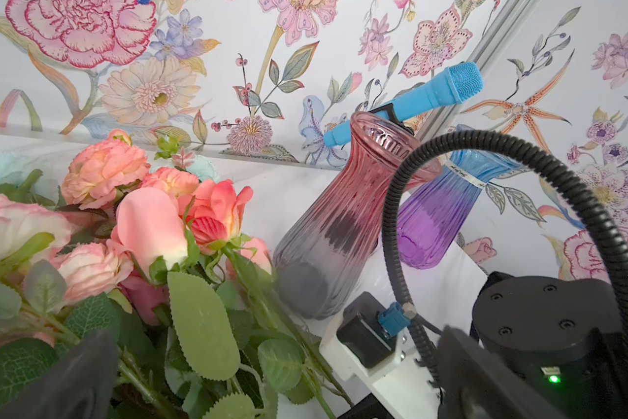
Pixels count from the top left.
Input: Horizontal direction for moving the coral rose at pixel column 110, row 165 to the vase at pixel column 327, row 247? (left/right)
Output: right
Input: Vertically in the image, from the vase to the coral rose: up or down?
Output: up
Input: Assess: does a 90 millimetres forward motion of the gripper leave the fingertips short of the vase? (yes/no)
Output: yes
